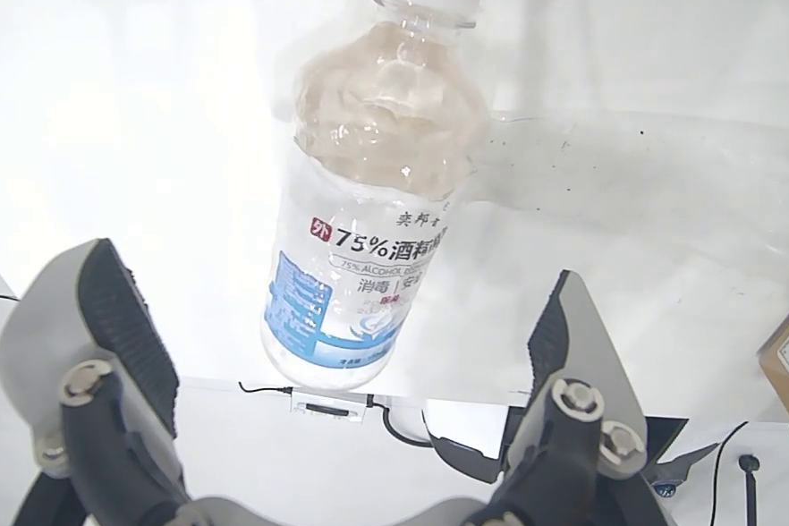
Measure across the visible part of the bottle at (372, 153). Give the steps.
Real span ~ 5.8 cm
Endpoints: (294, 141), (471, 168)
Span in the image = sqrt((471 - 294)**2 + (168 - 141)**2) = 179 px
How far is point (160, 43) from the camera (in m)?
0.166
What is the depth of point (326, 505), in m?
2.009
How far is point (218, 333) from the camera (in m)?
0.286
